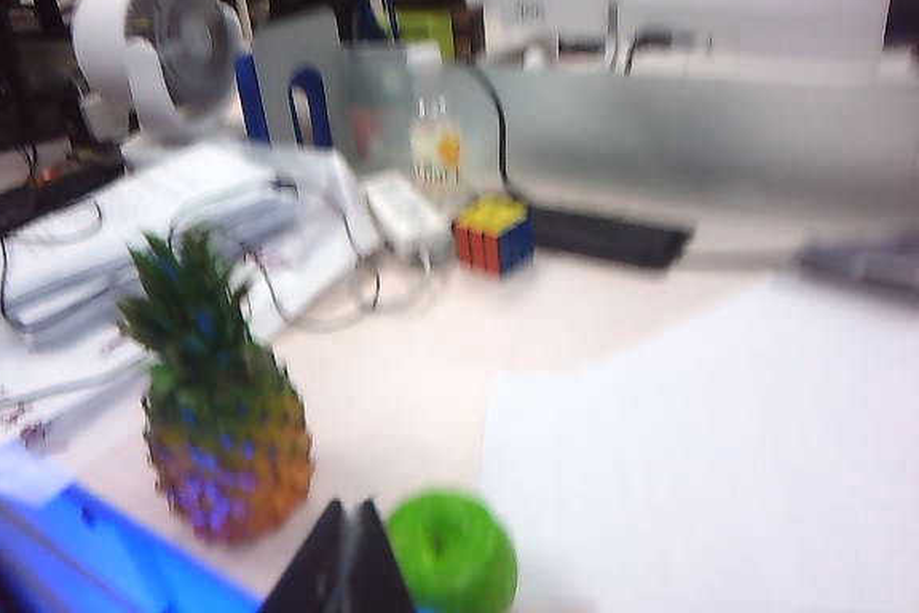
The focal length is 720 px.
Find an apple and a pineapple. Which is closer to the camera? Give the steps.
Apple: pixel (452, 553), depth ≈ 37.5 cm
Pineapple: pixel (224, 447), depth ≈ 44.0 cm
Compare the depths: 37.5 < 44.0
Closer: apple
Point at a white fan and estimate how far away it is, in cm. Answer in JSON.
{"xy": [160, 48], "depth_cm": 99.8}
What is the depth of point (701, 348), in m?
0.60
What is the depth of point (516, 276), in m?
0.74
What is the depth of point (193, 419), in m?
0.44
